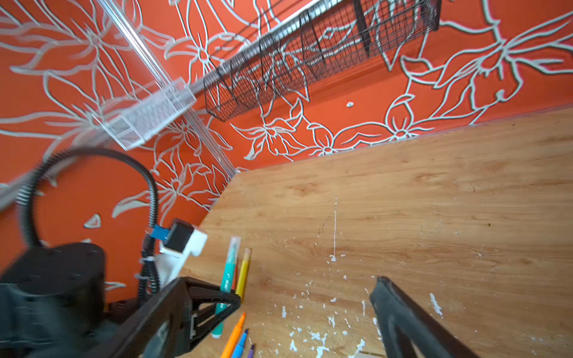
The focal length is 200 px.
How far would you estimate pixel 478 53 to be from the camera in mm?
445

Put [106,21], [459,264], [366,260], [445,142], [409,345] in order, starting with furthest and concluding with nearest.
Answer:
[106,21] > [445,142] > [366,260] > [459,264] > [409,345]

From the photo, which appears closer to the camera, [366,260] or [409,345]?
[409,345]

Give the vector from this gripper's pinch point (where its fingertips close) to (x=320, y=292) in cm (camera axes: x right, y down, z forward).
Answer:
(7.9, 16.7, 29.7)

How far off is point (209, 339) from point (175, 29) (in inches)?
32.81

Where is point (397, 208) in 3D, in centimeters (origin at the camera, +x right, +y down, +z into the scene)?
(25.8, 7.2, 44.0)

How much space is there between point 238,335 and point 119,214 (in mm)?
514

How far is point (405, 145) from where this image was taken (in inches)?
22.30

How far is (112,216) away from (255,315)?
52.6 centimetres

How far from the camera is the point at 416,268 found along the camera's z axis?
1.127 feet

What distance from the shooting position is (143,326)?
0.067 meters

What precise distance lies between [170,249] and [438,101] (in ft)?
2.203

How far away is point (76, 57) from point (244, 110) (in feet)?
1.657

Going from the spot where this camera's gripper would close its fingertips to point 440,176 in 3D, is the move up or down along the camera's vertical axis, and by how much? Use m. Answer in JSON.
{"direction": "up", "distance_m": 0.044}

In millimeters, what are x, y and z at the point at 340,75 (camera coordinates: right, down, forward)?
(175, -262, 575)

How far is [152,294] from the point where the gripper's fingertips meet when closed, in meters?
0.221

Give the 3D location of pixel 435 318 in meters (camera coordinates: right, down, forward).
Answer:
(0.223, 0.196, 0.288)

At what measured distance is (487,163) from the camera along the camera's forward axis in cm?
41.5

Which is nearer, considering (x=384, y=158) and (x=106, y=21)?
(x=384, y=158)

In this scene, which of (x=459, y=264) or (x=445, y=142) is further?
(x=445, y=142)

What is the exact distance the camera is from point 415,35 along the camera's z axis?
1.374ft

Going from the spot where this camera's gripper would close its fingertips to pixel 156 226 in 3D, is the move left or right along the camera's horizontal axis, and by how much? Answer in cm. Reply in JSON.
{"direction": "left", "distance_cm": 15.2}

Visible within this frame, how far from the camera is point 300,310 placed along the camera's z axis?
0.385 metres

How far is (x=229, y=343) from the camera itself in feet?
1.282

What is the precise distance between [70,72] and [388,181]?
929mm

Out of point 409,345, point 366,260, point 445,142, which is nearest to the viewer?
point 409,345

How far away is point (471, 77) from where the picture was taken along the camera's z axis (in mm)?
473
